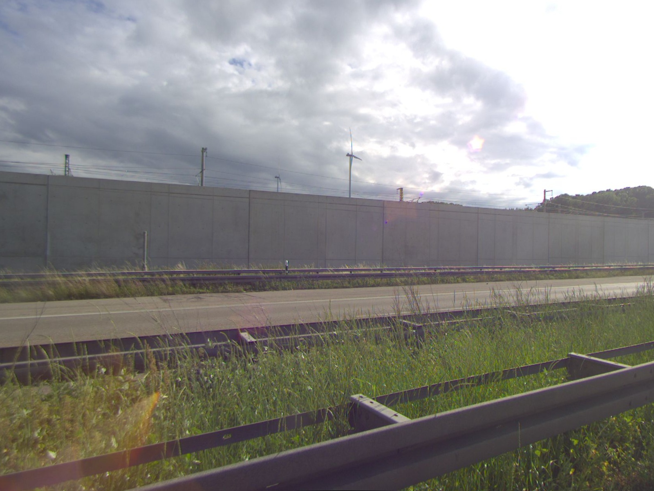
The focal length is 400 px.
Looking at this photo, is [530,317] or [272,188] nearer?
[530,317]

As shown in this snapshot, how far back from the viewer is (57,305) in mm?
12189

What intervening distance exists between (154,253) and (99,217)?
3.11m

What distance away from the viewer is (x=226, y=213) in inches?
958

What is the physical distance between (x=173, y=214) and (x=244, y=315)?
49.5 feet

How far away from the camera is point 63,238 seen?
20623mm

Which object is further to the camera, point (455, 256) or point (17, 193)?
point (455, 256)

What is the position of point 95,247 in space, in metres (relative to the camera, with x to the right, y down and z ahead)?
(-11.83, 0.09, 21.25)

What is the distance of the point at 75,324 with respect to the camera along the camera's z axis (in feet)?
28.5

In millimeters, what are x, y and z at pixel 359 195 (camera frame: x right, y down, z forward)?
(2330, -3406, 28597)

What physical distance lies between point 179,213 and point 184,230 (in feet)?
3.14

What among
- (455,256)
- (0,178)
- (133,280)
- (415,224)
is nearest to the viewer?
(133,280)

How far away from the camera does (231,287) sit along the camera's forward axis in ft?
59.3

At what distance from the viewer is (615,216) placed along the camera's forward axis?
148ft

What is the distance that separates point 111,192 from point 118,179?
738 mm

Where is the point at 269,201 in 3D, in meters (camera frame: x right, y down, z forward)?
(-3.59, -2.65, 25.51)

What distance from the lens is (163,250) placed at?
74.4 feet

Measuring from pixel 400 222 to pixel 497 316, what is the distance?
2525 centimetres

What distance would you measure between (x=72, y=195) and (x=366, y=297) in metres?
16.1

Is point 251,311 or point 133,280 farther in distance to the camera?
point 133,280

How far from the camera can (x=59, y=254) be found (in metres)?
20.5

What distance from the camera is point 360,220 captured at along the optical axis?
1131 inches

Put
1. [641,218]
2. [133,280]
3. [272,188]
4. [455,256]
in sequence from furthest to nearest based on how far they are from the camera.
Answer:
1. [641,218]
2. [455,256]
3. [272,188]
4. [133,280]
